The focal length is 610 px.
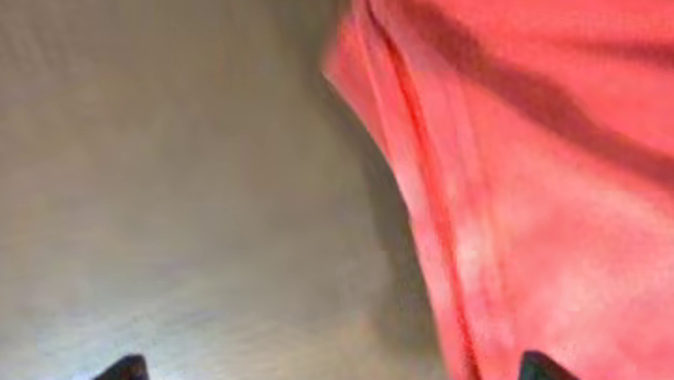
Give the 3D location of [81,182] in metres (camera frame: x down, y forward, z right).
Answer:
(-0.003, 0.231, -0.097)

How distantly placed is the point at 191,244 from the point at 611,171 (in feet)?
0.539

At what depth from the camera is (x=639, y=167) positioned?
23.2 centimetres

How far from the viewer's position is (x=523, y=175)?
232 mm

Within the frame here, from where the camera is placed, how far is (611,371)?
25.7 cm

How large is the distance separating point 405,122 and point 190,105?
0.080m

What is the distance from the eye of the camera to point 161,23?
217 millimetres

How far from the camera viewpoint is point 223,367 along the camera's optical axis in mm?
253

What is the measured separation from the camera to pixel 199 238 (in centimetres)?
23.8

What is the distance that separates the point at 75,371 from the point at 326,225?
12.1 centimetres

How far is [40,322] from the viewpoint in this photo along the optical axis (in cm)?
24.6

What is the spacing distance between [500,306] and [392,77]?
0.104m

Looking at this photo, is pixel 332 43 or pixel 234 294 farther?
pixel 234 294

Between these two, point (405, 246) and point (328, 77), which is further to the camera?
point (405, 246)

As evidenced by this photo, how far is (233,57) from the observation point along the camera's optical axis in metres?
0.221

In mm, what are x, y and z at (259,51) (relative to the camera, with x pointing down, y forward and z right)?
(-51, 221, -28)

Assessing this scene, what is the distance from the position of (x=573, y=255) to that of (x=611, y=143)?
0.153 feet

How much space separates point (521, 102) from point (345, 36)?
7.0cm

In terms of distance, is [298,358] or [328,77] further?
[298,358]

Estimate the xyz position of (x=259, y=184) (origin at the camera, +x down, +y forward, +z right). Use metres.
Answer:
(-0.002, 0.233, -0.030)

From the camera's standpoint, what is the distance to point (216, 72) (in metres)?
0.222
